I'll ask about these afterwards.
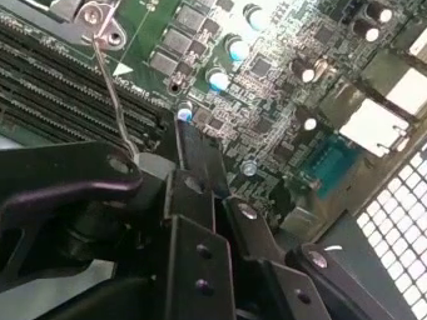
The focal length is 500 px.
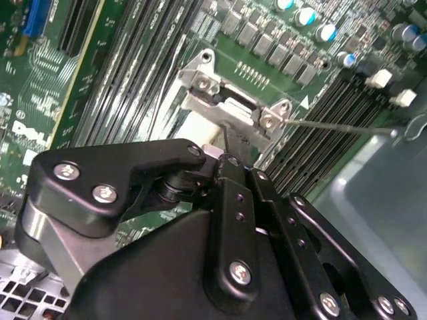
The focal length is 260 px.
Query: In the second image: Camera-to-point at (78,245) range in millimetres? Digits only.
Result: 65
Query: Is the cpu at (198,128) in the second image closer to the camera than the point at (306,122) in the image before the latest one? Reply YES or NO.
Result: YES
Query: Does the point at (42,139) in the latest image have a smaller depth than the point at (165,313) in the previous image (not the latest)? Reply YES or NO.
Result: NO
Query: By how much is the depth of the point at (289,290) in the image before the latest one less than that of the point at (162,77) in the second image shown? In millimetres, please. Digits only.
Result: 60
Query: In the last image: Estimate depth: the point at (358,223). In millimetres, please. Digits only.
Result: 159
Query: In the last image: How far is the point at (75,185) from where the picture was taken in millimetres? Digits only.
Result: 67
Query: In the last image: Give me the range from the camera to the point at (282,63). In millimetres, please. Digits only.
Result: 153
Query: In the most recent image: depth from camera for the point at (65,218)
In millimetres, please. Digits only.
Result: 66
